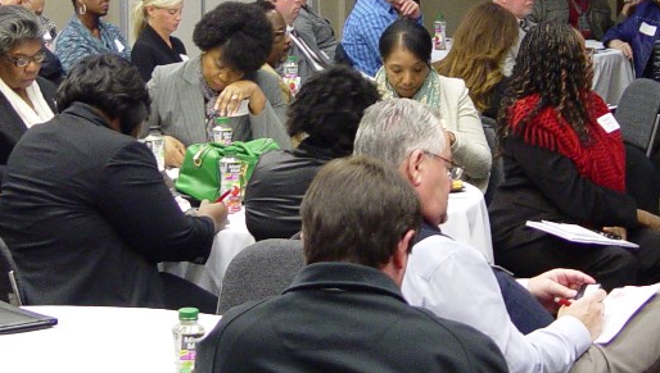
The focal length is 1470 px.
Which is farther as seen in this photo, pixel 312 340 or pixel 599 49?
pixel 599 49

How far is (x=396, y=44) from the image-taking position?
5.89m

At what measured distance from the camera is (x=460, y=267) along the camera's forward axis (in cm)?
294

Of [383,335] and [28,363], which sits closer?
[383,335]

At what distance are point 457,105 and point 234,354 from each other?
12.4ft

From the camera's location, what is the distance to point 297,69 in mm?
7893

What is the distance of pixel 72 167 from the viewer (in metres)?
4.19

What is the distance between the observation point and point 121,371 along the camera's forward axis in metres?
2.99

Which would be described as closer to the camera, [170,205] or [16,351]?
[16,351]

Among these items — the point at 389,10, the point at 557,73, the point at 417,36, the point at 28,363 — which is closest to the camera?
the point at 28,363

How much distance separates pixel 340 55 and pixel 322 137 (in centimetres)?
376

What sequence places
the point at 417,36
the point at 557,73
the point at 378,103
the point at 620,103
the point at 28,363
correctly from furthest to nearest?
the point at 620,103 → the point at 417,36 → the point at 557,73 → the point at 378,103 → the point at 28,363

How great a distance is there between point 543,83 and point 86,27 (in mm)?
4308

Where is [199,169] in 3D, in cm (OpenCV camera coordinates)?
(-44, -6, 498)

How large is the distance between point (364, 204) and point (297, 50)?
5.80 meters

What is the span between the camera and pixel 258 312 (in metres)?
2.36

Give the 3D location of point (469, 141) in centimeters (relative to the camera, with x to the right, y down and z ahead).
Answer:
(54, -17, 581)

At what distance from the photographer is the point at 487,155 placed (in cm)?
580

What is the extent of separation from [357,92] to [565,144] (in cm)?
104

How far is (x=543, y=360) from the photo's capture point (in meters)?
3.01

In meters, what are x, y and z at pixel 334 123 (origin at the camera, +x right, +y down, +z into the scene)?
(0.01, -0.18, 4.29)

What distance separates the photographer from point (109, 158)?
4.16 meters

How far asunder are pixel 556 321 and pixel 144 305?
62.2 inches
